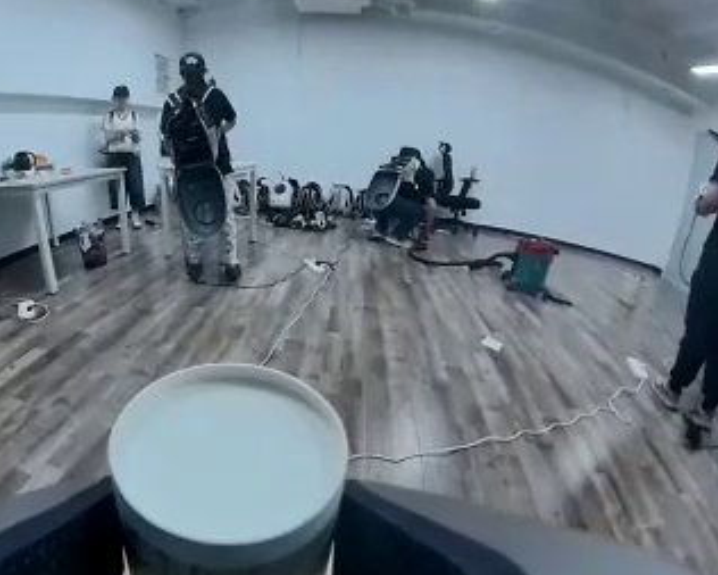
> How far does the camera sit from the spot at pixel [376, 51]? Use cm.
450.9 cm from the camera.
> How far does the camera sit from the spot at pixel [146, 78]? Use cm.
357.7 cm from the camera.
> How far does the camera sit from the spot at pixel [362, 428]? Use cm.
122.4 cm from the camera.
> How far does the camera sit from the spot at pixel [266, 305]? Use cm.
200.0 cm from the camera.
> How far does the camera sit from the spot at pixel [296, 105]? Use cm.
469.4 cm from the camera.
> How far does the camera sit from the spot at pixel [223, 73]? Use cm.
448.2 cm from the camera.
